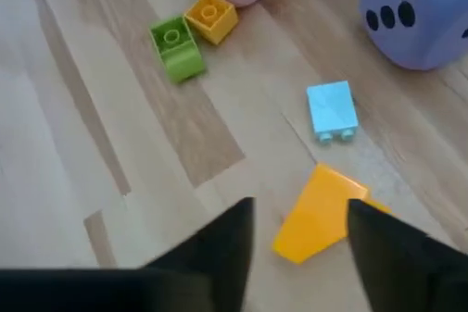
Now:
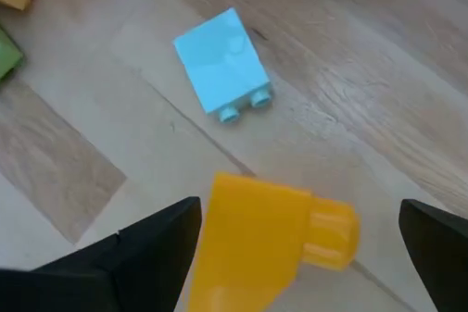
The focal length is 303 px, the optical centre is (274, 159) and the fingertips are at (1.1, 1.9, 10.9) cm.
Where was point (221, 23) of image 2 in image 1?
[337, 87]
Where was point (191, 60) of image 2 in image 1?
[314, 100]
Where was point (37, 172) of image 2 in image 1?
[186, 136]
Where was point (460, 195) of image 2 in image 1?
[457, 229]
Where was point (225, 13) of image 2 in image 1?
[341, 82]
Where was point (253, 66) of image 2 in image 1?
[350, 115]
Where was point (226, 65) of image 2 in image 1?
[335, 109]
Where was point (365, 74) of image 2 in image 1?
[415, 142]
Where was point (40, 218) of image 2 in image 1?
[177, 165]
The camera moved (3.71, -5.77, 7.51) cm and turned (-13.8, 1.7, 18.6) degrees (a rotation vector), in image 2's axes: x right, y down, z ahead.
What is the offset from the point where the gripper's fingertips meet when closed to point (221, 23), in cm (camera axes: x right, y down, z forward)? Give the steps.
Match in image 1: (337, 87)
Lens distortion: small
With the camera's turn undone = (337, 87) rotated by (13.8, -1.7, -18.6) degrees = (292, -12)
Disparity in x = 292 − 221 = 71 px
Pixels from centre = 292 − 274 = 18 px
Depth = (focal length × move right − pixels from centre × move ahead) / disparity = (303 × 3.71 − 18 × 7.51) / 71 = (1124.13 − 135.18) / 71 = 988.95 / 71 = 13.9 cm
Right of the camera = (x − centre x) × depth / focal length = (221 − 274) × 13.9 / 303 = -2.4 cm
Down from the camera = (y − centre y) × depth / focal length = (23 − 159) × 13.9 / 303 = -6.2 cm
From the fingertips = (right, down, depth) − fingertips = (-2.4, -6.2, 13.9) − (1.1, 1.9, 10.9) = (-3.5, -8.1, 3.0) cm
Would the fingertips close on that exact spot? no
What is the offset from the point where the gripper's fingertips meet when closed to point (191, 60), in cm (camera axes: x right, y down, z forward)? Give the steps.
Match in image 1: (314, 100)
Lens distortion: small
With the camera's turn undone = (314, 100) rotated by (13.8, -1.7, -18.6) degrees = (273, 11)
Disparity in x = 273 − 191 = 82 px
Pixels from centre = 273 − 274 = -1 px
Depth = (focal length × move right − pixels from centre × move ahead) / disparity = (303 × 3.71 − (-1) × 7.51) / 82 = (1124.13 − (-7.51)) / 82 = 1131.64 / 82 = 13.8 cm
Right of the camera = (x − centre x) × depth / focal length = (191 − 274) × 13.8 / 303 = -3.8 cm
Down from the camera = (y − centre y) × depth / focal length = (60 − 159) × 13.8 / 303 = -4.5 cm
From the fingertips = (right, down, depth) − fingertips = (-3.8, -4.5, 13.8) − (1.1, 1.9, 10.9) = (-4.9, -6.4, 2.9) cm
Would the fingertips close on that exact spot? no
